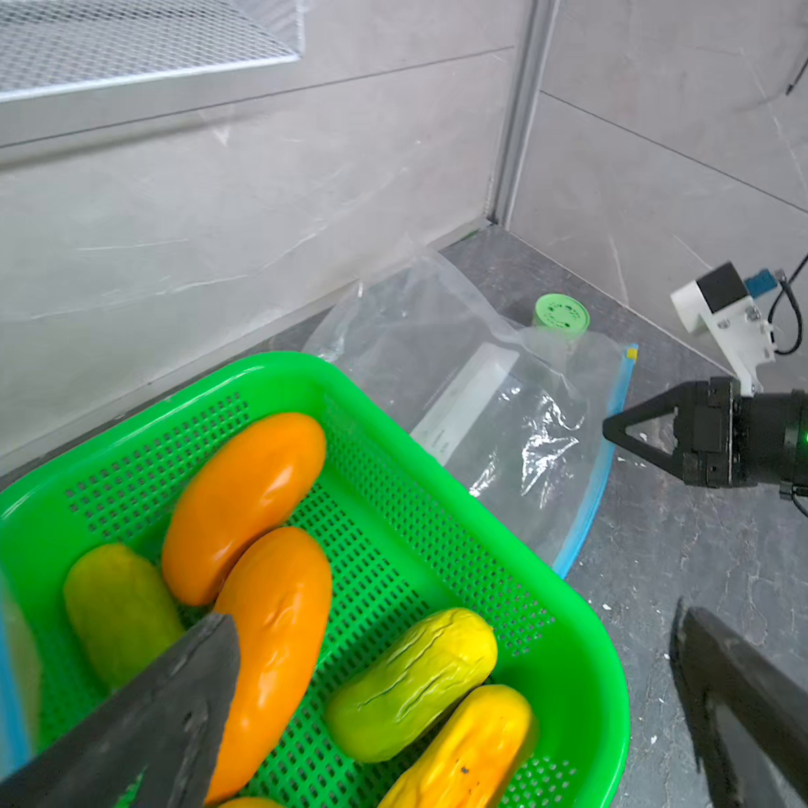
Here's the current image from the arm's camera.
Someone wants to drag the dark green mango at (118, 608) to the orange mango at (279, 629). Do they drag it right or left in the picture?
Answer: right
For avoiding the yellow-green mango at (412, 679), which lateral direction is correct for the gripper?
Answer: right
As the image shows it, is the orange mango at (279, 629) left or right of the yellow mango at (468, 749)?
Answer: left
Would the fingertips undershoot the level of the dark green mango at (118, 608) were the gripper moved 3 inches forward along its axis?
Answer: Yes
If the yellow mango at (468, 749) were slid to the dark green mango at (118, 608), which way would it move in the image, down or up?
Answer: up
